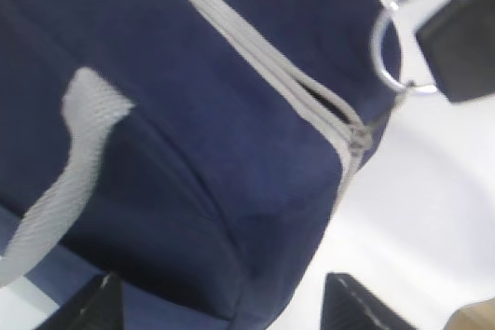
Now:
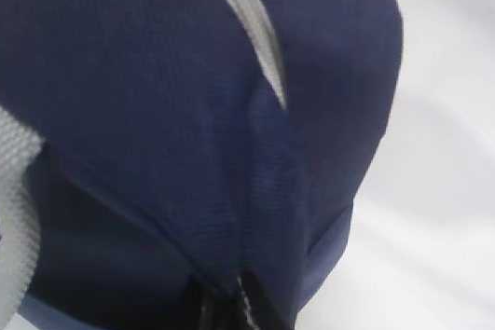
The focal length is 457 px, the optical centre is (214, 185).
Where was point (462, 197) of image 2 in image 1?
[412, 215]
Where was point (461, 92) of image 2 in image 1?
[423, 125]
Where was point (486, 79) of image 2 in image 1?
[445, 117]
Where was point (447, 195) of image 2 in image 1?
[400, 212]
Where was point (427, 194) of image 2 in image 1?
[383, 209]
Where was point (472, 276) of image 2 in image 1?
[411, 283]
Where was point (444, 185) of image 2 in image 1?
[398, 203]
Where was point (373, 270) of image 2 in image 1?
[331, 267]
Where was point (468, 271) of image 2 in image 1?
[408, 278]
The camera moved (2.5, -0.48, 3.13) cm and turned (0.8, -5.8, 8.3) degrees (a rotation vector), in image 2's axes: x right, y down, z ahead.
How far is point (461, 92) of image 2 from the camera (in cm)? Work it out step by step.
Same point in image 1: (423, 125)
Lens distortion: small
With the camera's turn undone = (423, 125) rotated by (-0.8, 5.8, -8.3) degrees = (470, 94)
Shift in x = 470 − 461 = 9 px, too small to triangulate
Depth ≈ 38.5 cm
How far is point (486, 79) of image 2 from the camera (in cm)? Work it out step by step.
Same point in image 1: (445, 117)
Lens distortion: small
With the camera's turn undone = (445, 117) rotated by (-0.8, 5.8, -8.3) degrees = (493, 82)
Shift in x = 493 − 486 = 7 px, too small to triangulate
Depth ≈ 39.7 cm
